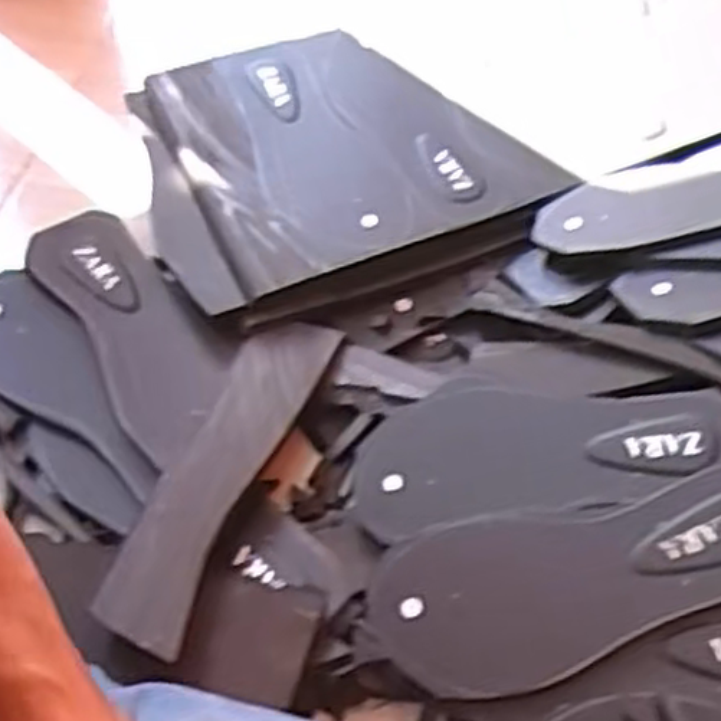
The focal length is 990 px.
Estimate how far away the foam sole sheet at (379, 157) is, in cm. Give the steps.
Edges: (169, 269), (563, 168)
Real span: about 34.1 cm
Apparent span = sqrt((563 - 169)^2 + (269 - 168)^2) = 407 px
Depth = focal length * real span / apparent span = 990 * 34.1 / 407 = 82.9 cm
